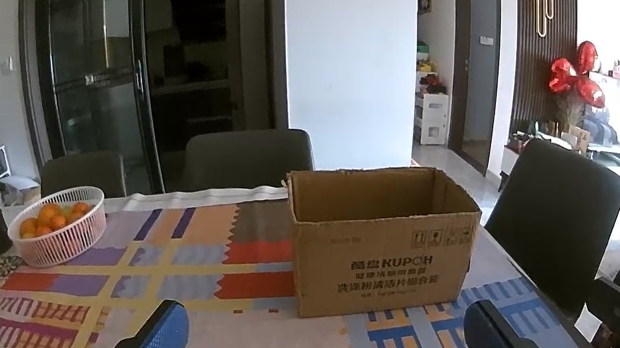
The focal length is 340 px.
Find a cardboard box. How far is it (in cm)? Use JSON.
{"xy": [383, 239], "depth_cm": 37.3}
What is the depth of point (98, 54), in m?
1.345
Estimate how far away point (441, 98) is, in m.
3.435
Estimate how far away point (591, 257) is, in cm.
61.0
